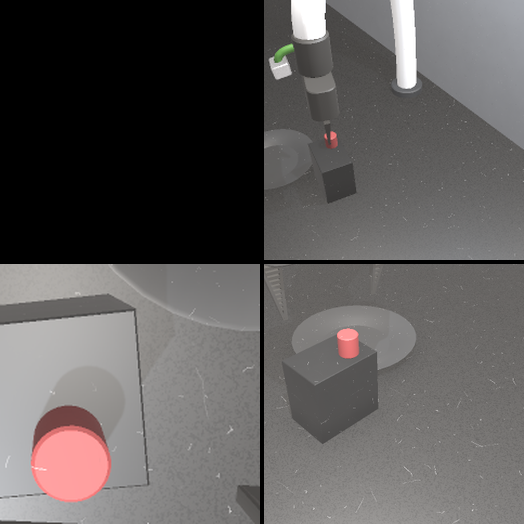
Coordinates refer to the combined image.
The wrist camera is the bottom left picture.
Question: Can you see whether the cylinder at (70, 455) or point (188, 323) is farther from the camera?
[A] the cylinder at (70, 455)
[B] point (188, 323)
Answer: B

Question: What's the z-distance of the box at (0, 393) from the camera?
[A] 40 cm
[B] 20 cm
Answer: B

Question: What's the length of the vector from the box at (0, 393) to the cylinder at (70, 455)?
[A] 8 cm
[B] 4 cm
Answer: B

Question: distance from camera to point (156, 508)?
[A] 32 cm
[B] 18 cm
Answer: A

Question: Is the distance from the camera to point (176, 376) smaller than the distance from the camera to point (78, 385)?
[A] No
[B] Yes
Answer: A

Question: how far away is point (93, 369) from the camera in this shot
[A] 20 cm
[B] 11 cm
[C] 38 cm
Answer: A

